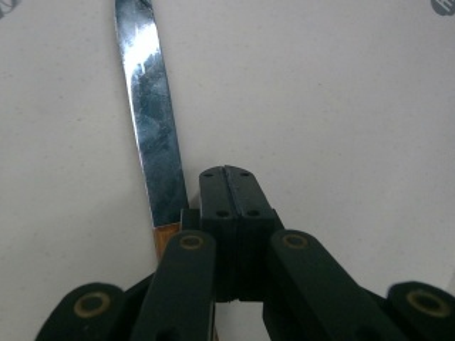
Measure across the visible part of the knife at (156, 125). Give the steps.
Real span: about 1.8 cm
Opposite edges: (133, 129), (174, 122)
Apparent span = sqrt((174 - 133)^2 + (129 - 122)^2) = 42 px
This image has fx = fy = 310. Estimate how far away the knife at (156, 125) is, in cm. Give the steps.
Depth = focal length * real span / apparent span = 310 * 1.8 / 42 = 13.3 cm
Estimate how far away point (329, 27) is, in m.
0.17
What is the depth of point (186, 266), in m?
0.07
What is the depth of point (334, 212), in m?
0.17
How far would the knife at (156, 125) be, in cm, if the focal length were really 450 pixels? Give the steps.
Depth = focal length * real span / apparent span = 450 * 1.8 / 42 = 19.3 cm
